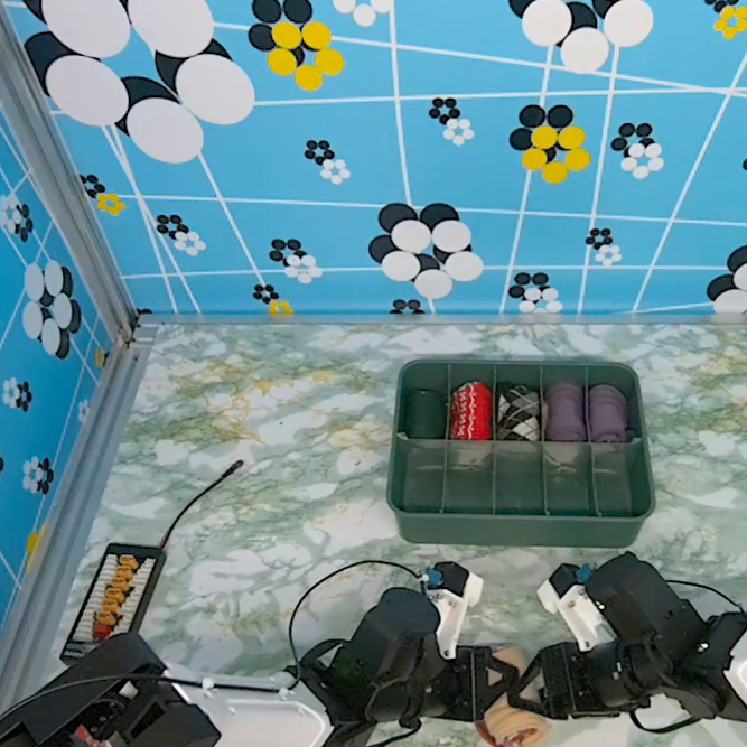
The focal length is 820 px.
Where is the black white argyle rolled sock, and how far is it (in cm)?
(517, 405), 104.4 cm
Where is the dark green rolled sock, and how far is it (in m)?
(426, 410), 1.050 m
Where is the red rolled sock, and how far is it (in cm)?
(473, 403), 104.8 cm
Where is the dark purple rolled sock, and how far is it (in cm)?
(607, 403), 104.6 cm
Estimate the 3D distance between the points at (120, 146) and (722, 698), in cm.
93.5
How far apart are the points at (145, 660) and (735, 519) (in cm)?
73.8
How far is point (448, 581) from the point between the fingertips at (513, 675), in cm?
13.5
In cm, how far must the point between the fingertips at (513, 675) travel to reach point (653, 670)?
21.2
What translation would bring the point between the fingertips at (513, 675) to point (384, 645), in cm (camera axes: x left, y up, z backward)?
11.7, 8.6, 17.9
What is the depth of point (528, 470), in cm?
104.5
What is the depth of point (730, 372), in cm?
116.4
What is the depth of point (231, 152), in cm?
105.2
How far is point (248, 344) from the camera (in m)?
1.200
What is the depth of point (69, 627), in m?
0.913
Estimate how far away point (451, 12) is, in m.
0.923
